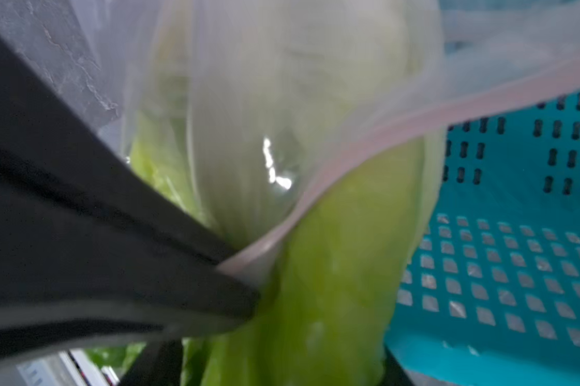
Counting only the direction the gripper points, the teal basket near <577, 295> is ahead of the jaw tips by 1.9 inches.
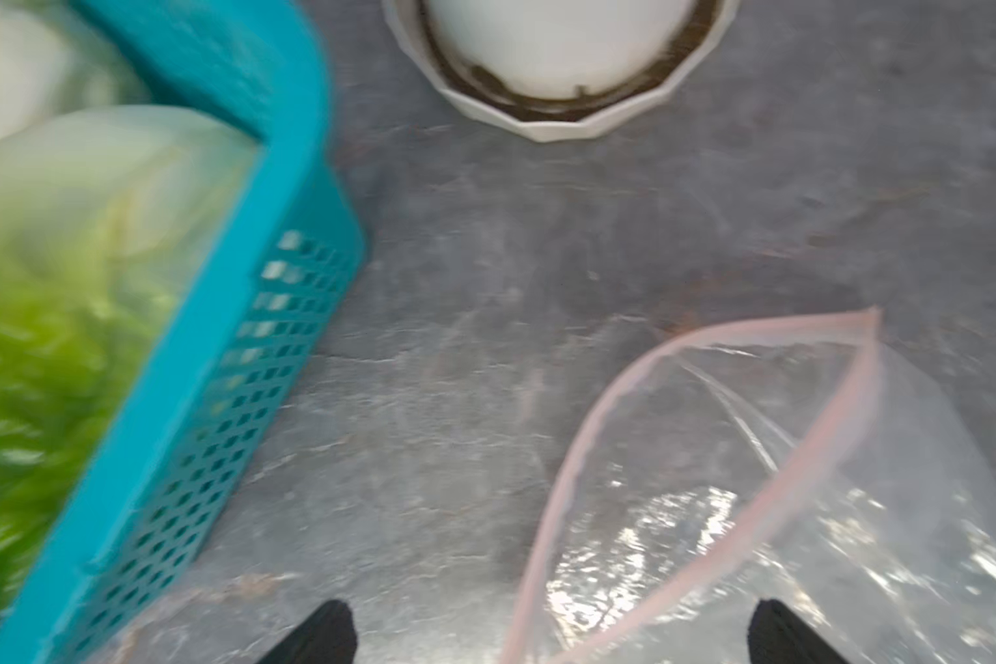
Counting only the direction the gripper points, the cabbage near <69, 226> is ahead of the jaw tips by 3.3 inches.
